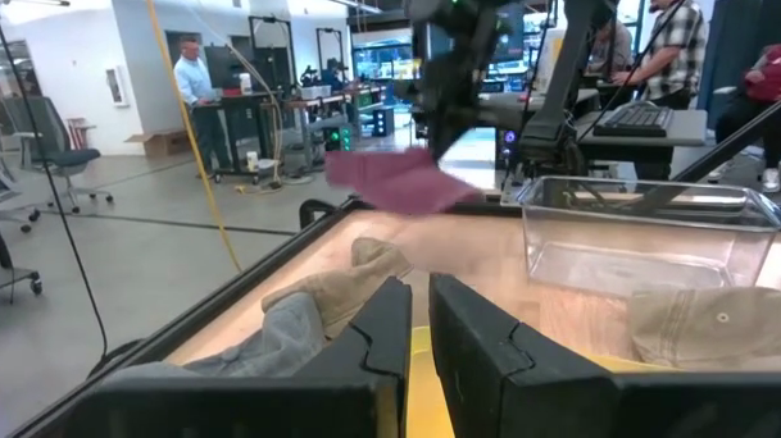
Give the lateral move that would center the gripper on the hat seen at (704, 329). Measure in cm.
right by 26.8 cm
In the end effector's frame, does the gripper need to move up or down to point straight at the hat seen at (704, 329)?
down
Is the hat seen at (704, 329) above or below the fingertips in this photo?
below
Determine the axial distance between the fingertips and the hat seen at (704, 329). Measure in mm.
199 mm
